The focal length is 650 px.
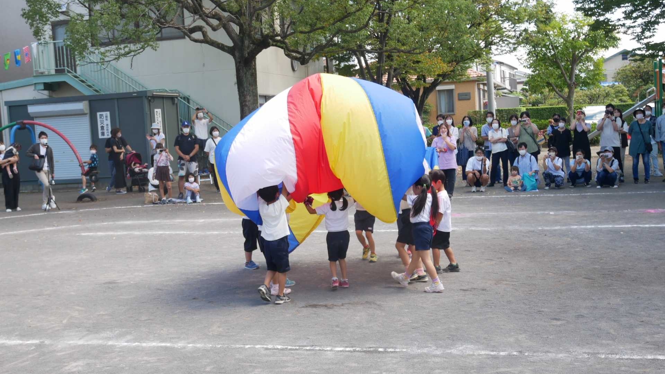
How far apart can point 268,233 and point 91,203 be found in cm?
1251

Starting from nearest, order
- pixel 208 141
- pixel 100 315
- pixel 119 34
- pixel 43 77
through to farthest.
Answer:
pixel 100 315, pixel 208 141, pixel 119 34, pixel 43 77

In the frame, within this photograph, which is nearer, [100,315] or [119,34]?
[100,315]

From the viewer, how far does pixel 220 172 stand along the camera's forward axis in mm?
7656

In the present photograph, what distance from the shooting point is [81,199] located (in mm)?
18734

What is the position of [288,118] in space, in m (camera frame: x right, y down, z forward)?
(-0.50, -0.77, 7.40)

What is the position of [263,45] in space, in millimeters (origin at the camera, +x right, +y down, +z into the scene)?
(-2029, -4135, 19109)

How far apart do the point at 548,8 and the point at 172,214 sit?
26729mm

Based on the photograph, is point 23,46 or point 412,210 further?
point 23,46

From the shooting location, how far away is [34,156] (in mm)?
16547

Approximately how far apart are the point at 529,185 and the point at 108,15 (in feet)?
37.1

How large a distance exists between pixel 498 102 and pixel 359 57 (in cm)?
2779

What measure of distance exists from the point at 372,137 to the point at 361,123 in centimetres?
22

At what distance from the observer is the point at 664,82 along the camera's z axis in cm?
2092

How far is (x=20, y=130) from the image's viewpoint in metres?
22.9

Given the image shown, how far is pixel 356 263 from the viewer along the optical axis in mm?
9188

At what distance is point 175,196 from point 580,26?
120 feet

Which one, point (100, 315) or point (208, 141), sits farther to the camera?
point (208, 141)

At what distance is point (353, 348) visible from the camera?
566 cm

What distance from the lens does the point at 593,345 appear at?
215 inches

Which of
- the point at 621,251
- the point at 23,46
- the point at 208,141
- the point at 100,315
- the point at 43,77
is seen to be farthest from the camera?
the point at 23,46

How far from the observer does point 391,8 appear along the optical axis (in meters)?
20.6

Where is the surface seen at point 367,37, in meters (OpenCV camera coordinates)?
(1.10, -4.67, 20.44)
